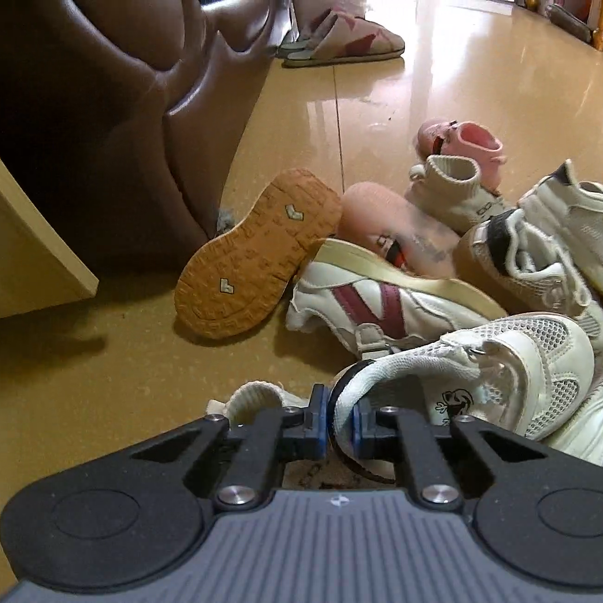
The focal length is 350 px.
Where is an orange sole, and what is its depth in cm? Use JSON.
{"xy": [237, 277], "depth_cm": 25.4}
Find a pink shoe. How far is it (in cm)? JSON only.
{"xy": [466, 139], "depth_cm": 32.6}
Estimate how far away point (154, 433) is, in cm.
24.0
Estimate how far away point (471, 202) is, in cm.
27.9
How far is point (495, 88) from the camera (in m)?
0.50
